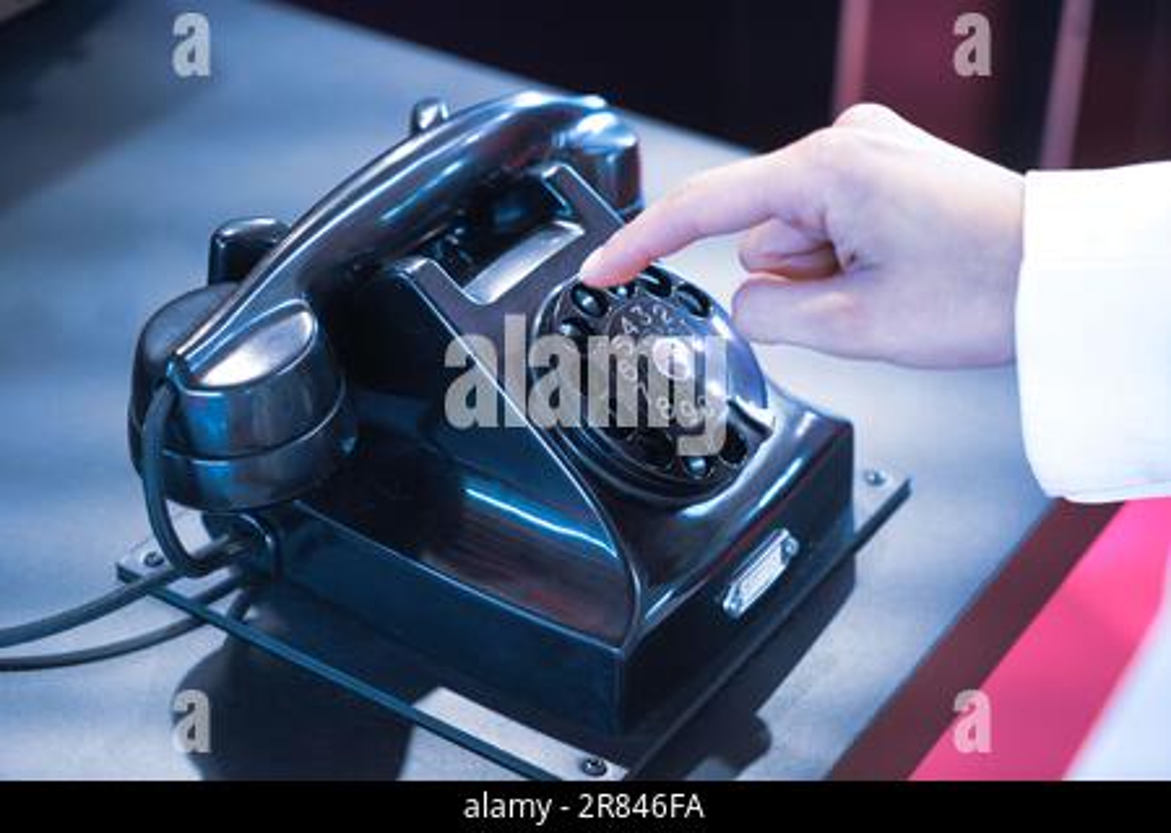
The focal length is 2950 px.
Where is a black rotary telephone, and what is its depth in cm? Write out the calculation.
Position in the image: (511, 495)
Opposite edges: (214, 272), (802, 594)
Apparent size = sqrt((802 - 214)^2 + (594 - 272)^2) = 670 px
Physical size: about 21.0 cm
Distance = focal length * physical size / apparent size = 2950 * 21.0 / 670 = 92.5 cm
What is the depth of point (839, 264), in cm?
93.6
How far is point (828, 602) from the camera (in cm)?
96.0
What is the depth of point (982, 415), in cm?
105.6
